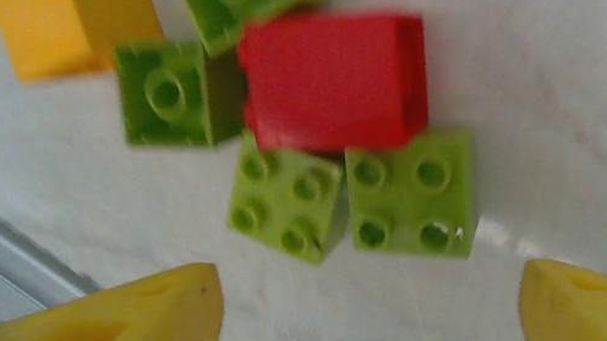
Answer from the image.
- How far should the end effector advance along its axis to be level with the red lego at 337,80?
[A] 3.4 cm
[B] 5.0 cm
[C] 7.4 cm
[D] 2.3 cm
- A
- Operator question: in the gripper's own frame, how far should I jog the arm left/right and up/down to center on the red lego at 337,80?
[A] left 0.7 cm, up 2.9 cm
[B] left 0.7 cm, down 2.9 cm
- A
